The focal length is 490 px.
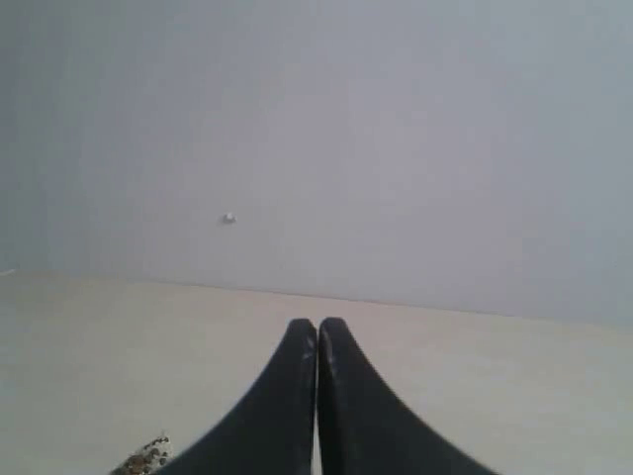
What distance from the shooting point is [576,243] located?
0.62 m

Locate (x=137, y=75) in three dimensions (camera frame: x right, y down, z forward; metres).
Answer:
(-0.277, -0.223, 0.767)

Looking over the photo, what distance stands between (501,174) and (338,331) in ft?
1.91

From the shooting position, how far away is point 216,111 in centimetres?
74.2

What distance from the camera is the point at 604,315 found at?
637 mm

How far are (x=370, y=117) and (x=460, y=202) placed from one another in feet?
0.55

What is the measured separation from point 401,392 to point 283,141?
385 millimetres

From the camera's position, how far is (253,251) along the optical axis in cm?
79.4

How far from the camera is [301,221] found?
29.47 inches

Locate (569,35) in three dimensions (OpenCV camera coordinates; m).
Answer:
(0.295, -0.213, 0.572)

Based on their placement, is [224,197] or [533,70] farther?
[224,197]

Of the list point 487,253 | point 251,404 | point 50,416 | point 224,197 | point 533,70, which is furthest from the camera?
point 224,197

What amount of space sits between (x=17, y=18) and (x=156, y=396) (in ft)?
2.21

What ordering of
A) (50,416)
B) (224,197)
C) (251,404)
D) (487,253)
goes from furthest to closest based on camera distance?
(224,197) → (487,253) → (50,416) → (251,404)

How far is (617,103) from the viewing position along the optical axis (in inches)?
22.53

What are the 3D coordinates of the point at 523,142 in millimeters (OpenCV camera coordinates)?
(262, -96, 617)

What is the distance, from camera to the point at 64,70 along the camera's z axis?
81.1cm

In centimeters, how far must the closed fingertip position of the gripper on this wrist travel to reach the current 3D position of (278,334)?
55.3

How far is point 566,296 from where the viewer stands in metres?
0.65

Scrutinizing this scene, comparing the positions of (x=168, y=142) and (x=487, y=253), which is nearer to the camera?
(x=487, y=253)

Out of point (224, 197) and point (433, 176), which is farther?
point (224, 197)

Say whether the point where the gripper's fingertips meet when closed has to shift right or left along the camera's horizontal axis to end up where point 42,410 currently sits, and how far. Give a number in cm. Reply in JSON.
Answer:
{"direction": "left", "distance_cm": 29.5}

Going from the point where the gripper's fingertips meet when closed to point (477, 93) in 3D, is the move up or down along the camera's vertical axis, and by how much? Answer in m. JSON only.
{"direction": "up", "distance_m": 0.190}

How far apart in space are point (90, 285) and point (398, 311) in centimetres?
53.9

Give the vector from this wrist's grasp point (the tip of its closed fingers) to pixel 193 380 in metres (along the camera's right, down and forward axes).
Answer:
(-0.140, 0.156, 0.448)

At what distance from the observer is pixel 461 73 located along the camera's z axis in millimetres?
619

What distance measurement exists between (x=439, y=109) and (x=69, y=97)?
0.61 meters
